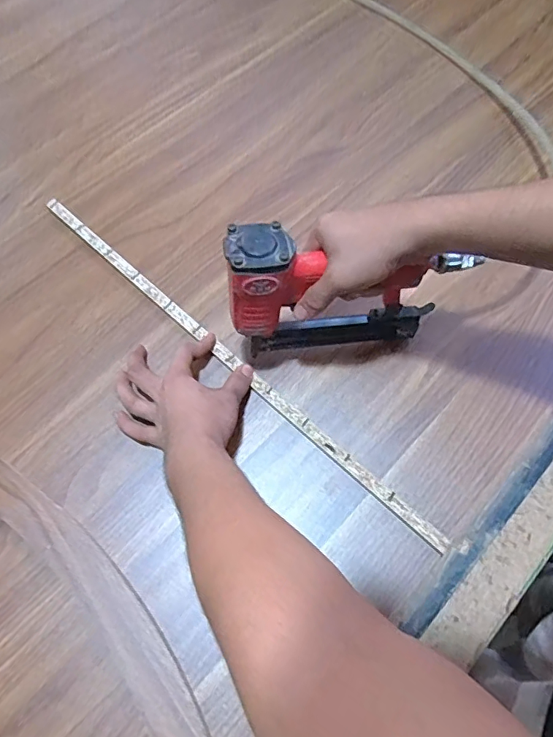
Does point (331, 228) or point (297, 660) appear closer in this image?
point (297, 660)

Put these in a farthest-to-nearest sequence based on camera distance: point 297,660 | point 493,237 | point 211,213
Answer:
point 211,213, point 493,237, point 297,660

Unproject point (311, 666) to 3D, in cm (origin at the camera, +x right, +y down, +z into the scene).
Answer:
(1.5, 12.9, 21.3)

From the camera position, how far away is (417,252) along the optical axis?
41.6 centimetres

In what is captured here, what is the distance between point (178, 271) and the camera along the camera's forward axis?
2.136 feet

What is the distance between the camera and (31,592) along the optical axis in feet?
1.59

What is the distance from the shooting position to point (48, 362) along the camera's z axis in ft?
1.95

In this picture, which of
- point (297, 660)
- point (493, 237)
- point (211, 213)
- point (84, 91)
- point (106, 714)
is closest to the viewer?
point (297, 660)

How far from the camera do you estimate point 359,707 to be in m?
0.19

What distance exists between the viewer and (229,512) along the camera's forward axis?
13.01 inches

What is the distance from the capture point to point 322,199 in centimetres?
69.8

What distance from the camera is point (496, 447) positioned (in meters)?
0.55

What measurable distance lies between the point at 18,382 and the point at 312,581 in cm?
46.0

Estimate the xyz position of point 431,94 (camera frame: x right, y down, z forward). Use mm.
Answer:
(248, -438, 788)

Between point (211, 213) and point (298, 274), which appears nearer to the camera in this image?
point (298, 274)

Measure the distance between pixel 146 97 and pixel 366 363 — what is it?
1.831 ft

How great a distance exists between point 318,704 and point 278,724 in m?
0.02

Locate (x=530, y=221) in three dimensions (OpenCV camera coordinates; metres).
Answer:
(0.188, -0.110, 0.366)

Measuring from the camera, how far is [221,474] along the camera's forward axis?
376 mm

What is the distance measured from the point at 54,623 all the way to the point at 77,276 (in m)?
0.41

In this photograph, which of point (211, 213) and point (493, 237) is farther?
point (211, 213)

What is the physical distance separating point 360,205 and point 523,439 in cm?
37.8

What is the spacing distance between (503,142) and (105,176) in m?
0.59
